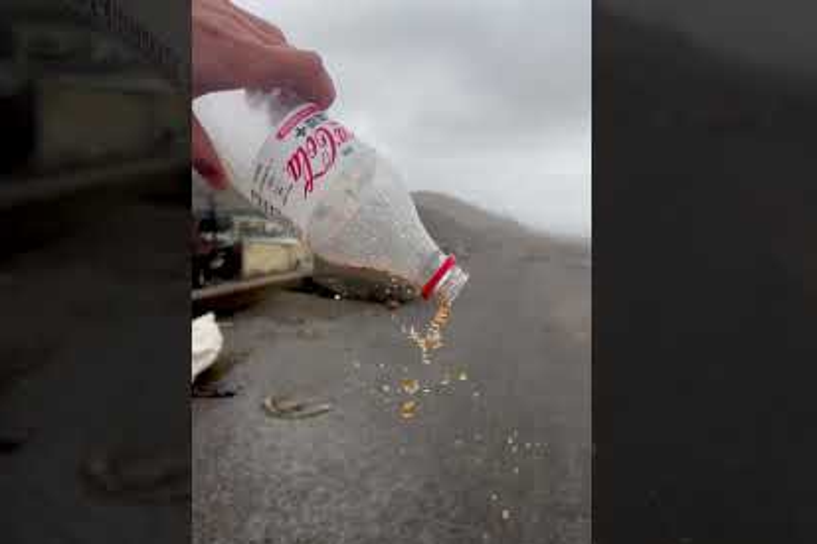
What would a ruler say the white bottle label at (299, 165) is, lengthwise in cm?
6.8 cm.
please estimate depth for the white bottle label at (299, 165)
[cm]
Approximately 46.1 cm.
